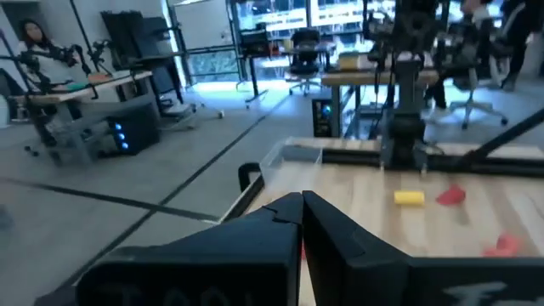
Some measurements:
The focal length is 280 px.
How far does point (x=246, y=212) lie from the point of view of this shot? Answer in feet. Looks like 2.2 feet.
Farther one, point (x=128, y=51) or point (x=77, y=112)? Point (x=128, y=51) is further away.
Can you tell how far point (x=13, y=69) is from the camera? Answer in feet. The depth is 9.7 feet.
From the viewpoint of this shot, is point (x=70, y=53) under 4.3 feet away? Nope.
